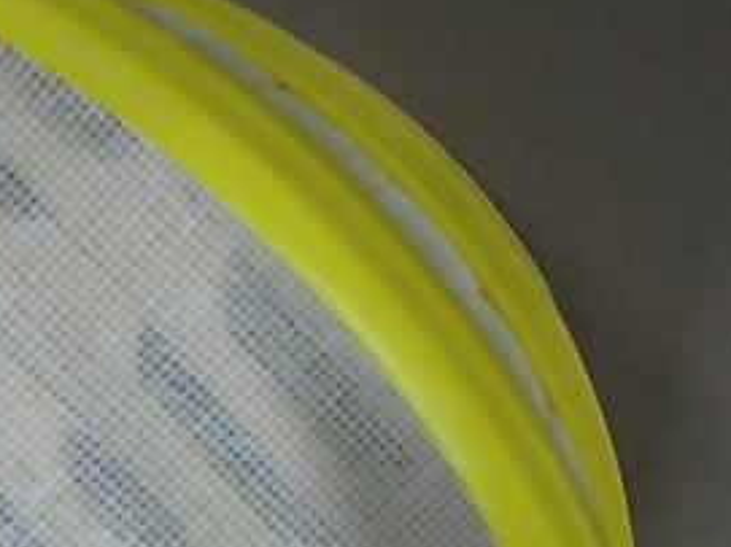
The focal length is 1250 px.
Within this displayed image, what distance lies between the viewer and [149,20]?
0.12 metres

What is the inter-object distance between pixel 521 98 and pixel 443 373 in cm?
14.0

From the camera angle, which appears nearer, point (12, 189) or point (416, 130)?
point (12, 189)

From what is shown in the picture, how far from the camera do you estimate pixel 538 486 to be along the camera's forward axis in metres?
0.11

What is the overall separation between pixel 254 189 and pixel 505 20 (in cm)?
14.2

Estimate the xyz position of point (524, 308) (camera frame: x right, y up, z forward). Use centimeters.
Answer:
(2.7, -0.6, 21.4)

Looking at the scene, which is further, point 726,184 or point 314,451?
point 726,184

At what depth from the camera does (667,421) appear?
24.8 centimetres

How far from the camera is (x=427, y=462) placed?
0.471ft

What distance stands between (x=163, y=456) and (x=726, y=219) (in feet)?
0.45

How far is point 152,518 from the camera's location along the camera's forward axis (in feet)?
0.50

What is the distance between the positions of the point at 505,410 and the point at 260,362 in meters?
0.04

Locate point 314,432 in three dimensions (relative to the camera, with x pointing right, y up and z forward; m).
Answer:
(-0.006, -0.019, 0.147)

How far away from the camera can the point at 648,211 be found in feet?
0.80

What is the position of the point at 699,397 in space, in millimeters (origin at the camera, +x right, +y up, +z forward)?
(68, -25, 247)

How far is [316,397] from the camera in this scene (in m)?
0.15

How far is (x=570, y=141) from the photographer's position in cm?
24.3

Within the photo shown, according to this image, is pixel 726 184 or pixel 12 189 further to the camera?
pixel 726 184

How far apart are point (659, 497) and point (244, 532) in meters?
0.12

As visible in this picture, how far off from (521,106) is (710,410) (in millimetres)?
72

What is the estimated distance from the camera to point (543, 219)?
245 millimetres
